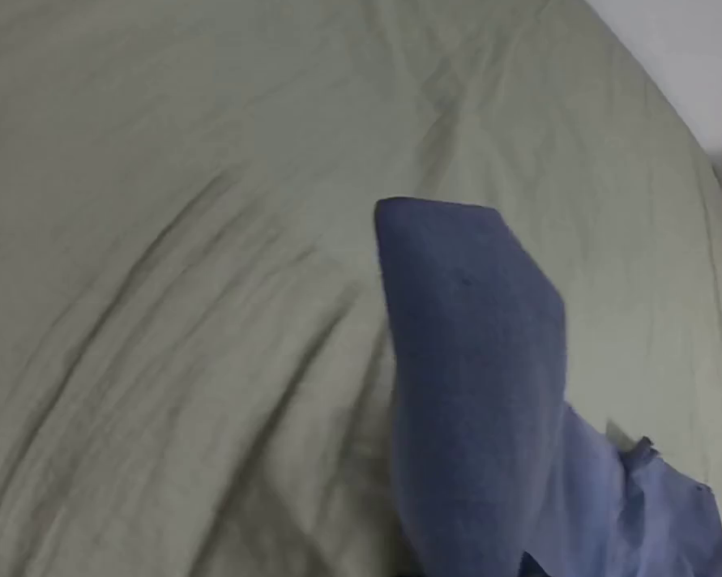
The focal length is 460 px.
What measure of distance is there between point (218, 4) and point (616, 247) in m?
0.386

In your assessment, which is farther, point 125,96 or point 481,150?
point 481,150

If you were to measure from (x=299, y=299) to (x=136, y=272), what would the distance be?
0.071 metres

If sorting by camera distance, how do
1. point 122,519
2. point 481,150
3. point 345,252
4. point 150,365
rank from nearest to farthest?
point 122,519 < point 150,365 < point 345,252 < point 481,150

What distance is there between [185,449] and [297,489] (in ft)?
0.154

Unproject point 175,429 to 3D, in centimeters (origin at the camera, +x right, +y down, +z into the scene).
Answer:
(-7.1, 4.9, 15.9)

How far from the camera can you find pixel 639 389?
328 millimetres

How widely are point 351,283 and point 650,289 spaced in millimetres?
347

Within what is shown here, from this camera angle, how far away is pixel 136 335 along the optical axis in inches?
6.50

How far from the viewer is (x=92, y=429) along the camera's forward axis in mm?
144

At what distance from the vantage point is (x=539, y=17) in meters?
0.533

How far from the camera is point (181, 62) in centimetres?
21.8

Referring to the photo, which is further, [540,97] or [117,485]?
[540,97]

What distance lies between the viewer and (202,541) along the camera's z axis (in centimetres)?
14.6

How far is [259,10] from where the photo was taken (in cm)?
26.0

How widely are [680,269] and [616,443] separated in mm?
327

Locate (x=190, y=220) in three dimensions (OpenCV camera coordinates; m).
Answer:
(-0.074, -0.030, 0.194)

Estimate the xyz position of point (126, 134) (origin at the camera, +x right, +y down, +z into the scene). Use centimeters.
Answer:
(-10.9, -7.1, 19.1)

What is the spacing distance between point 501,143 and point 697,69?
0.898 m

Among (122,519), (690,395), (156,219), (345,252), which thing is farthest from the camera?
(690,395)

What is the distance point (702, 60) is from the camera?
2.573 ft

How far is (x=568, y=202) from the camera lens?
0.368 m

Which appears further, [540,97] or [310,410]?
[540,97]
